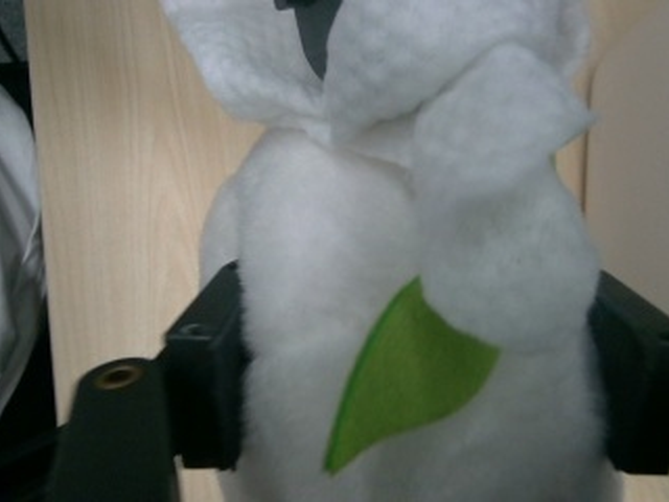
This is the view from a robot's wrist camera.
Question: Depth of the green felt leaf at <406, 367> from the viewer? Measure in inches.
Answer: 2.7 inches.

Question: Kindly provide the distance between the fluffy toy at <339, 241> and the green felt leaf at <406, 367>. Measure in inches.
Answer: 0.9 inches.

Question: Is the fluffy toy at <339, 241> nearer than 5.5 inches to the camera or not? True or false?
Answer: True.

Question: What's the depth to pixel <657, 335>? Measure in inches.
Answer: 2.5 inches.

Question: Guess how far pixel <404, 195> is from the lens. Measure in inches.
Answer: 2.9 inches.

